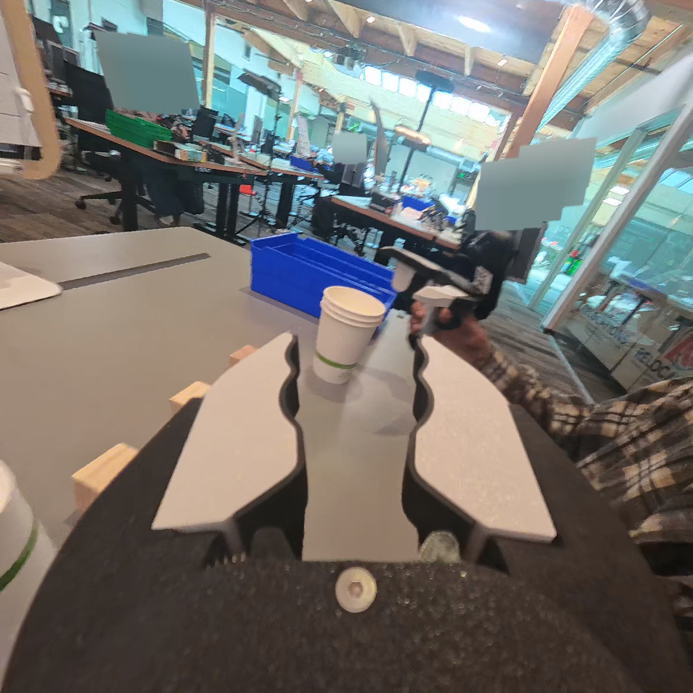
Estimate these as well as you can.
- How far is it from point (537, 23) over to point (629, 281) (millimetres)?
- Approximately 2650 mm.
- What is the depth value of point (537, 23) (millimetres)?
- Estimated at 3288 mm.
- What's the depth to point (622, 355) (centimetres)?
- Roughly 279 cm.
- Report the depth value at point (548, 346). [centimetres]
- Roughly 358 cm from the viewpoint.
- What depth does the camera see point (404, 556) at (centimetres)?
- Around 29 cm.
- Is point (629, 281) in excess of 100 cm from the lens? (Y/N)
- Y
